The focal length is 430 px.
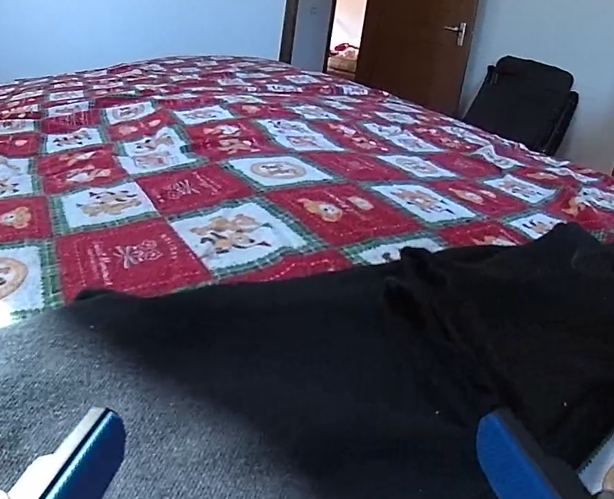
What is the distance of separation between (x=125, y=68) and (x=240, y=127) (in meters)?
0.88

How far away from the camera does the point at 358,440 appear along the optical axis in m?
0.15

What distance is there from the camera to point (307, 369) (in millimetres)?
177

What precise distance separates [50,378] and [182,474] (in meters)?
0.06

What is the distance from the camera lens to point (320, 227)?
31.1 cm

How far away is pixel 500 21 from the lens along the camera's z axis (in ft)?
7.01

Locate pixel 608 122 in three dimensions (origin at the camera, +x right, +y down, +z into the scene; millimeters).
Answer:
(1553, -699, 1743)

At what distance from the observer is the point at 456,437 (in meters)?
0.16

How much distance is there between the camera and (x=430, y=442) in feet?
0.52

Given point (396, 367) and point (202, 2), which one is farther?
point (202, 2)

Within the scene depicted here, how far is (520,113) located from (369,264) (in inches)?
87.00

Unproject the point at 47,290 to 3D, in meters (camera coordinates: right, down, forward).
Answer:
(-0.145, 0.020, 0.206)

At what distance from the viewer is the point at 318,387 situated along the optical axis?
170mm

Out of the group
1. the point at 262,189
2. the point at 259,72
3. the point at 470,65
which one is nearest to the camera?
the point at 262,189

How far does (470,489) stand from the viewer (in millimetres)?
142

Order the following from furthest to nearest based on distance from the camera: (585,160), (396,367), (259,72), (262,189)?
(585,160) → (259,72) → (262,189) → (396,367)

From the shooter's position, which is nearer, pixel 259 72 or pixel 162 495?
pixel 162 495

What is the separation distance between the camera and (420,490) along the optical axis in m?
0.14

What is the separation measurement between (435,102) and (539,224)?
2.45 m

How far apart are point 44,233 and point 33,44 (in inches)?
83.06

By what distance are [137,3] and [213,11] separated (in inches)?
17.74

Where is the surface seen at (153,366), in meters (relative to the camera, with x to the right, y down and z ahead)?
(-0.061, 0.046, 0.158)

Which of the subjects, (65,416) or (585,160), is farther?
(585,160)
